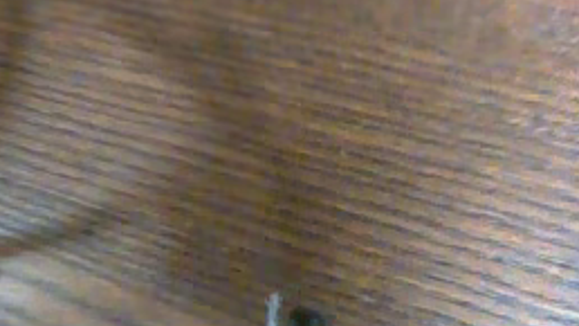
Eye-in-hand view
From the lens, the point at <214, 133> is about 0.111 m away.
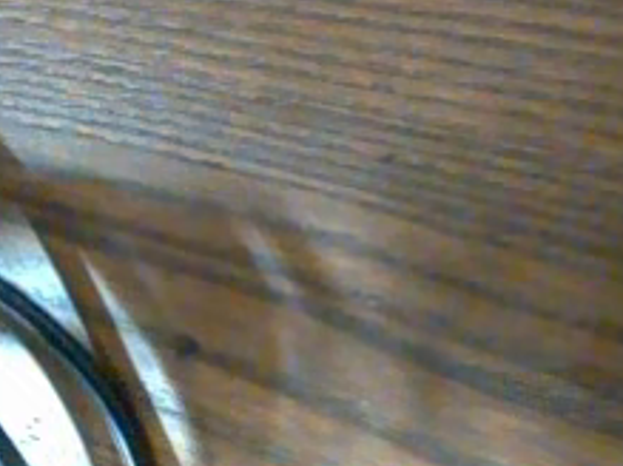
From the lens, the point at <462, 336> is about 0.110 m away.
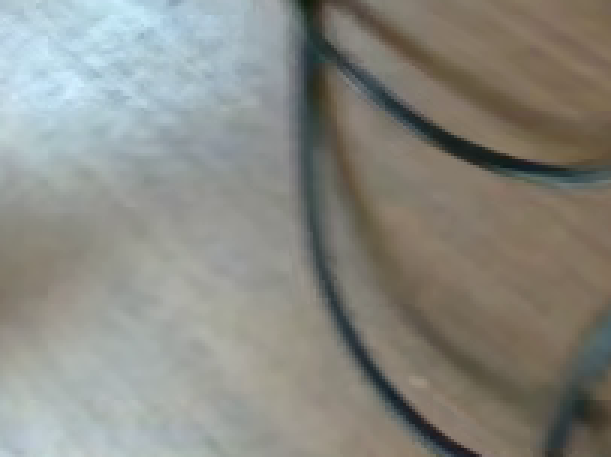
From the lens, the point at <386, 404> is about 0.200 m away.
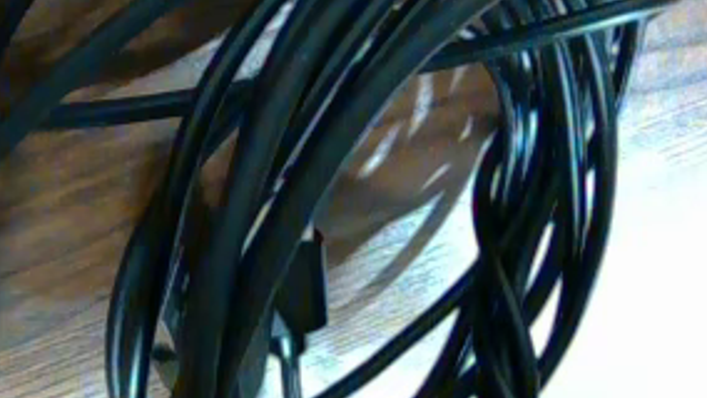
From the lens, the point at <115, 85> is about 0.110 m away.
